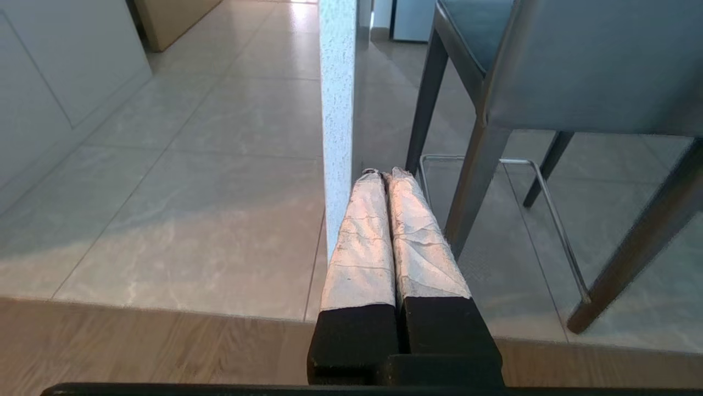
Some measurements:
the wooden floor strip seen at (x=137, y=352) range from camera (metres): 0.779
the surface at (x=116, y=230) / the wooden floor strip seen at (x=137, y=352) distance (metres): 0.405
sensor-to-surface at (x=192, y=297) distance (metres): 0.877
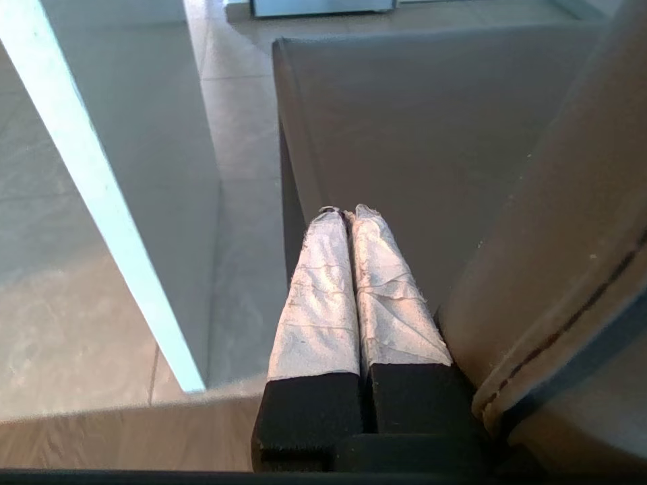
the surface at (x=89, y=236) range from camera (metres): 1.061
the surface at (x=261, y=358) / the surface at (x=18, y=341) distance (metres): 0.497
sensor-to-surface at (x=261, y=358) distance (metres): 0.841
